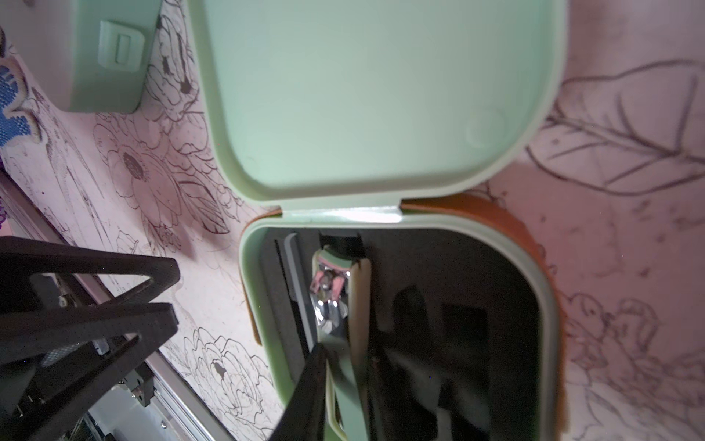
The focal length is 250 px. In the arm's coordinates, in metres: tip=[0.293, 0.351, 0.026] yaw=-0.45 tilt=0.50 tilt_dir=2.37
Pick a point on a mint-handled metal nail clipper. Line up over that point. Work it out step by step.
Mint-handled metal nail clipper: pixel (336, 301)
Going straight down, the gripper lands at: (348, 356)
Error right in the image ≈ -0.002 m
Error up in the image ≈ 0.027 m
Image right, in the arm's axes = (cos(yaw), sin(yaw)) = (cos(-0.45), sin(-0.45)) = (0.900, -0.435)
Image up, in the arm's axes = (-sin(yaw), cos(yaw)) = (0.435, 0.900)
Move = error right × image right + error up × image up = -0.002 × (0.900, -0.435) + 0.027 × (0.435, 0.900) = (0.010, 0.025) m
New position = tip + move = (0.293, 0.351) + (0.010, 0.025) = (0.303, 0.376) m
Length of the move = √(0.010² + 0.025²) = 0.027 m
Lined up before moving (within 0.02 m)? 0.027 ≥ 0.02, so no
